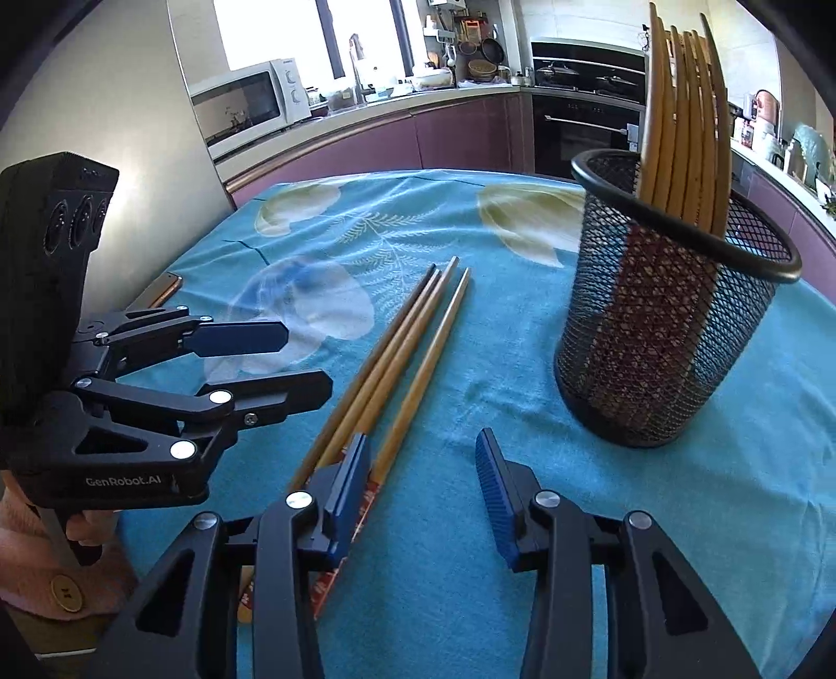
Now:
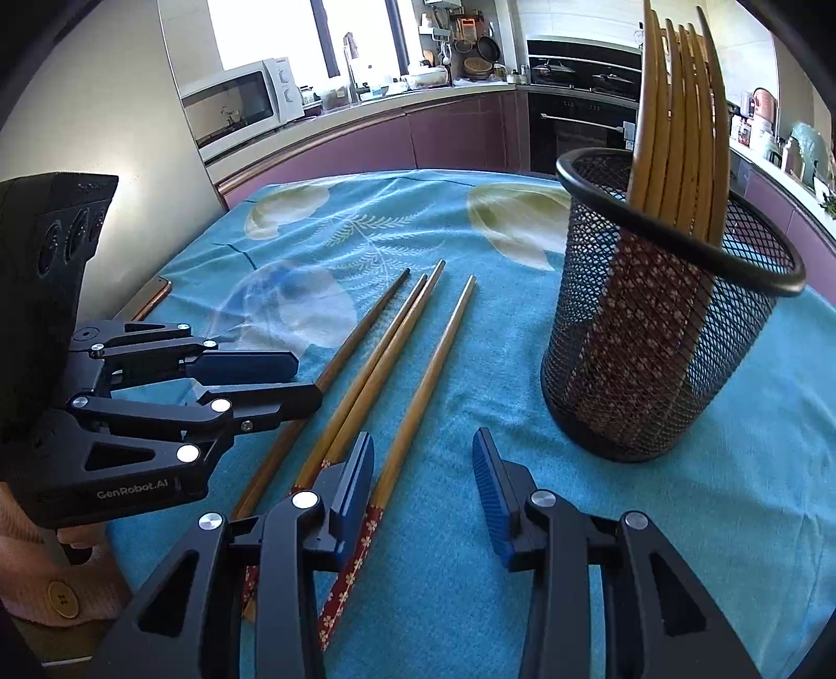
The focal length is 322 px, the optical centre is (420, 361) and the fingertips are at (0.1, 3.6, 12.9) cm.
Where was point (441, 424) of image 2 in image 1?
[460, 412]
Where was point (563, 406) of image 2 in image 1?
[577, 393]
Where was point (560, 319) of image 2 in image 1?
[574, 309]
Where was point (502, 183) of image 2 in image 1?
[511, 183]
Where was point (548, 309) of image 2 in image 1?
[560, 303]
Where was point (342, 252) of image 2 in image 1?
[355, 248]
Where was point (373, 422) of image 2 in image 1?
[391, 412]
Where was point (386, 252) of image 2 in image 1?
[400, 249]
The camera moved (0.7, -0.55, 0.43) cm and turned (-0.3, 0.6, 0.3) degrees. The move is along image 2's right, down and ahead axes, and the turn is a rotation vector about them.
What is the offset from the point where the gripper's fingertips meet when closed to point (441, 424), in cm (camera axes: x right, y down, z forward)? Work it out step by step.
Match in image 1: (460, 412)
Lens distortion: small
Corrected for the turn = (460, 412) rotated by (0.3, -0.6, -0.3) degrees = (457, 410)
Disparity in x = 457 - 441 = 16 px
Pixels from centre = 457 - 420 = 37 px
Depth = (focal length * move right - pixels from centre * move ahead) / disparity = (322 * 0.7 - 37 * 0.43) / 16 = (225.4 - 15.91) / 16 = 209.49 / 16 = 13.1 cm
Right of the camera = (x - centre x) * depth / focal length = (441 - 420) * 13.1 / 322 = 0.9 cm
Down from the camera = (y - centre y) * depth / focal length = (424 - 361) * 13.1 / 322 = 2.6 cm
Offset = (right, down, depth) - fingertips = (0.9, 2.6, 13.1) - (0.1, 3.6, 12.9) = (0.8, -1.0, 0.2) cm
Would the fingertips close on that exact spot? yes
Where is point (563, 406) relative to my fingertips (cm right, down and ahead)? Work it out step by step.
Match in image 1: (577, 393)
Lens distortion: small
Corrected for the turn = (577, 393) rotated by (0.3, -0.6, -0.3) degrees = (573, 390)
Disparity in y = 390 - 406 = -16 px
Pixels from centre = 390 - 361 = 29 px
Depth = (focal length * move down - pixels from centre * move ahead) / disparity = (322 * (-0.55) - 29 * 0.43) / (-16) = (-177.1 - 12.47) / (-16) = -189.57 / (-16) = 11.8 cm
Right of the camera: about 5.7 cm
Down from the camera: about 1.8 cm
Offset = (right, down, depth) - fingertips = (5.7, 1.8, 11.8) - (0.1, 3.6, 12.9) = (5.6, -1.8, -1.1) cm
Would the fingertips close on that exact spot? no
